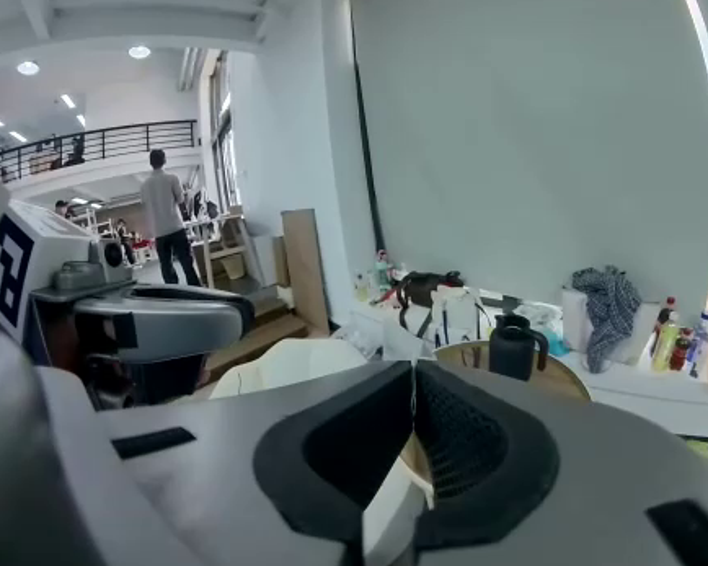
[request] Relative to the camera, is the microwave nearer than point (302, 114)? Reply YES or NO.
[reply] no microwave in this image
[request] If you stretched a string from point (557, 209) straight to point (620, 389), how long would it be?
[reply] 0.71 m
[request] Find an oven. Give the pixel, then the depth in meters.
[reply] oven not found
[request] what is distance of point (273, 82) to the camera
[reply] 1.68 m
